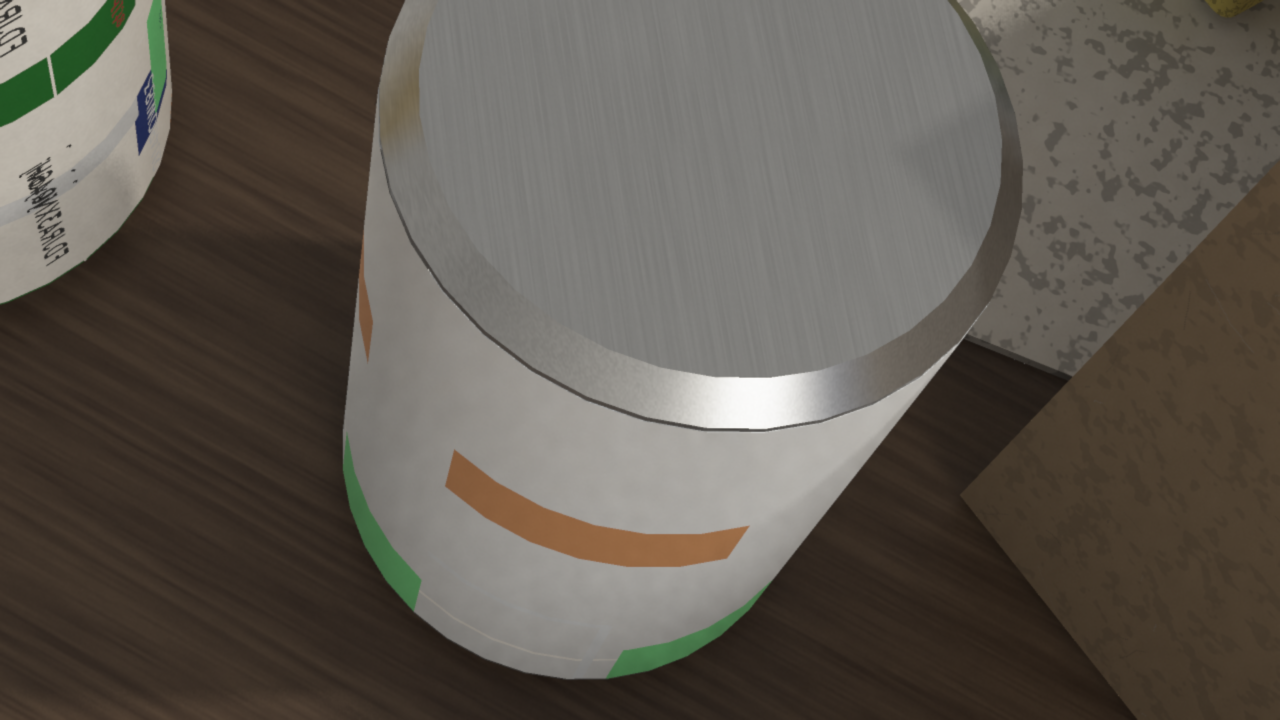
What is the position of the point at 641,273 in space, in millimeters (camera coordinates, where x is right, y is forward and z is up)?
(0, 200, 9)

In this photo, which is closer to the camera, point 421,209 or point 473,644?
point 421,209

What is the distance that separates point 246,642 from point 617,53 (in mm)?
122

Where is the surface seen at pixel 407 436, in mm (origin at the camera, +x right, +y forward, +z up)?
(-29, 240, -10)

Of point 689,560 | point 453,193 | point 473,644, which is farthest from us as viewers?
point 473,644

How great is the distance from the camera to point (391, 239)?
21.0 centimetres

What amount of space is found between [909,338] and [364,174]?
0.14 meters

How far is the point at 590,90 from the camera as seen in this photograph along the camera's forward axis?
20.8cm

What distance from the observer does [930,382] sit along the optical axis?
0.33 metres

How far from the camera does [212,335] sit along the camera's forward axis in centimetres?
30.7

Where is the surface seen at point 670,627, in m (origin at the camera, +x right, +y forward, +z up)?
(0.004, 0.269, -0.038)

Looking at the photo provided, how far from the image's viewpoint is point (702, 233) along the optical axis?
0.20 m

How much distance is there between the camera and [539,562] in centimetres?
24.4

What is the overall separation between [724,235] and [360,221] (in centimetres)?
13.0

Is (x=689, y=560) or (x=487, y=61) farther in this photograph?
(x=689, y=560)

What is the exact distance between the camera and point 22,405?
296 millimetres

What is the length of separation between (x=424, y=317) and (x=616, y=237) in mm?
25

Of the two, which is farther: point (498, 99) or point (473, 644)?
point (473, 644)

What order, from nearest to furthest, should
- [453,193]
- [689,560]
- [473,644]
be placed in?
[453,193], [689,560], [473,644]

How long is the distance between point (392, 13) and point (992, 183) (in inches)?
6.16

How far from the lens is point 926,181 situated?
0.21 meters

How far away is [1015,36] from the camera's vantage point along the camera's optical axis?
35.8 cm

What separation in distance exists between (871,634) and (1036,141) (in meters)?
0.10
